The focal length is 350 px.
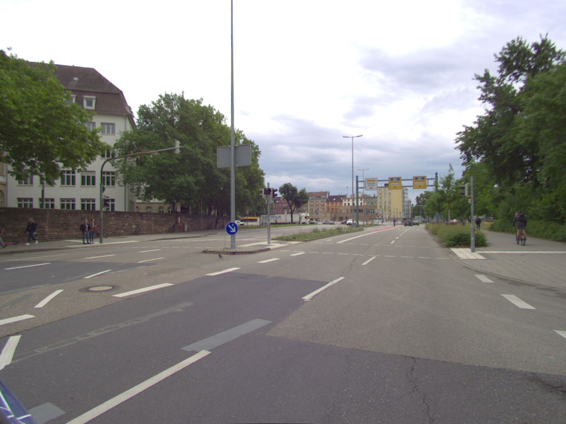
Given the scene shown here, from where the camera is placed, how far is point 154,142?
134 ft

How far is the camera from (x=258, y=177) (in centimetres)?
5312

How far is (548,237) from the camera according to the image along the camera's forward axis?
2325 centimetres

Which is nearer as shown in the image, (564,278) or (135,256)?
(564,278)

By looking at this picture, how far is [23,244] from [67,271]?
598 inches

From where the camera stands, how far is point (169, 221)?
4140 cm

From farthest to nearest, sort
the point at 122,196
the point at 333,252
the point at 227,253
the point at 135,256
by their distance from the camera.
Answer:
1. the point at 122,196
2. the point at 333,252
3. the point at 227,253
4. the point at 135,256

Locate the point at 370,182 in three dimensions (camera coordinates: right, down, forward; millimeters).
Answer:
(12534, -4150, 51258)

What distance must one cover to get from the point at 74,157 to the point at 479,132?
3609cm

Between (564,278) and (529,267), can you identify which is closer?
(564,278)

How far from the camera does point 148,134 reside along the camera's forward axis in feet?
137

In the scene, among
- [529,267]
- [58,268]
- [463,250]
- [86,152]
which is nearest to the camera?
[58,268]

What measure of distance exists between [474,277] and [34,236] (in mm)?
24938

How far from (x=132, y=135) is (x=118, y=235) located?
1432 centimetres

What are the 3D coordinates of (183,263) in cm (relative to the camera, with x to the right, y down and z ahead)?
(-313, 156, 1100)

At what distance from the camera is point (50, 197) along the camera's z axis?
142ft

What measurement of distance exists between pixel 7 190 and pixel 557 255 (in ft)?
172

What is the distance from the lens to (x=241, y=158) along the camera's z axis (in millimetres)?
16190

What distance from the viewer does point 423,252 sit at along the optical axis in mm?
15913

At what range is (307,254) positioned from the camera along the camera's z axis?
14560 millimetres

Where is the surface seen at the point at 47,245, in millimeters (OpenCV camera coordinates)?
(-14524, 1987, 21441)

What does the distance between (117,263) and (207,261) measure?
2.79m

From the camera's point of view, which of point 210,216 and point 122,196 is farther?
point 210,216
